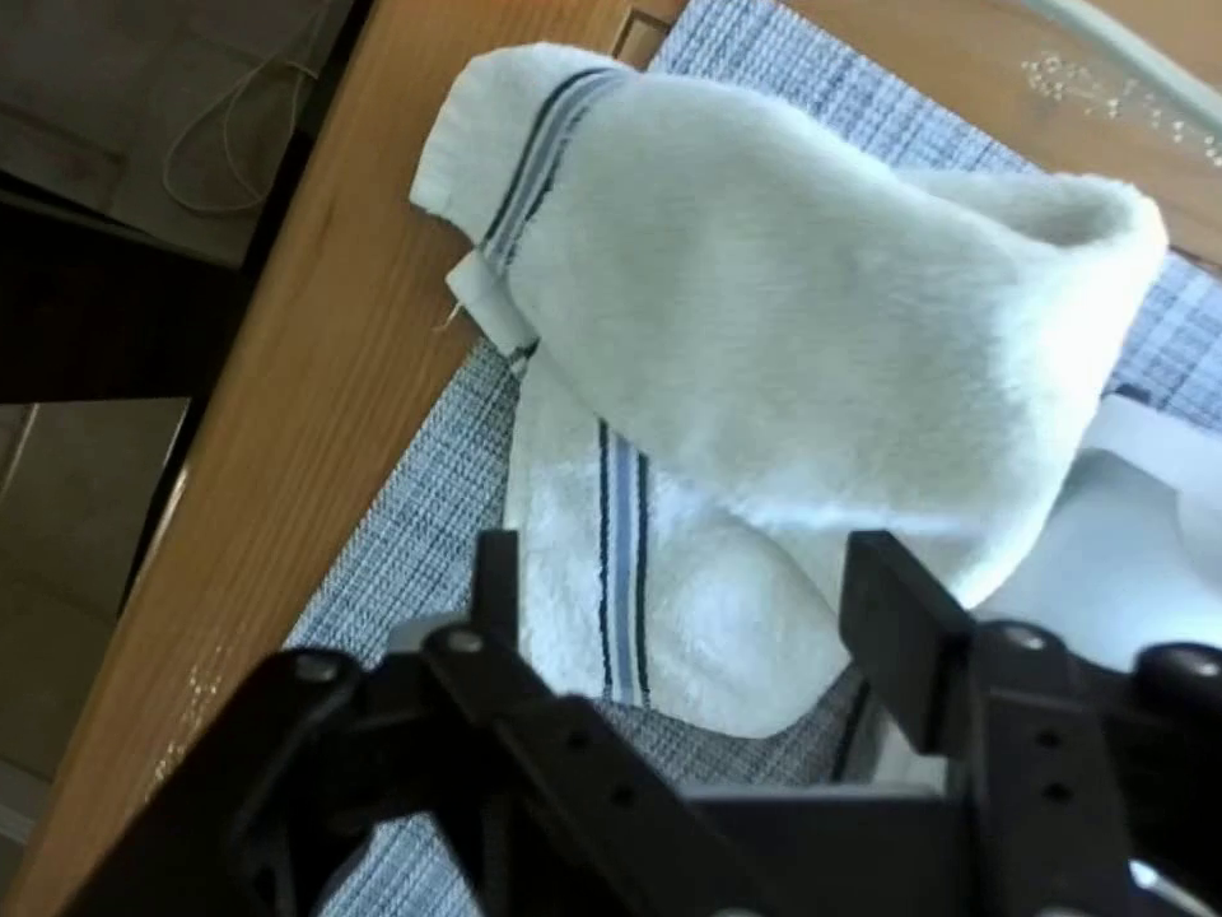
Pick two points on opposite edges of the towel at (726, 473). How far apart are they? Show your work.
Actual span ≈ 20.2 cm
Endpoints: (667, 715), (813, 118)
Apparent span = √((813 - 667)² + (715 - 118)²) = 615 px
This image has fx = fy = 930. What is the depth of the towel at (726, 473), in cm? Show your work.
Depth = focal length × actual span / apparent span = 930 × 20.2 / 615 = 30.5 cm
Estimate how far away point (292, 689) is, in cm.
11.0
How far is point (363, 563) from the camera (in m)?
0.342
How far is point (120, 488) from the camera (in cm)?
102.7
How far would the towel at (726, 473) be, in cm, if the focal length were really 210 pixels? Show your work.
Depth = focal length × actual span / apparent span = 210 × 20.2 / 615 = 6.9 cm
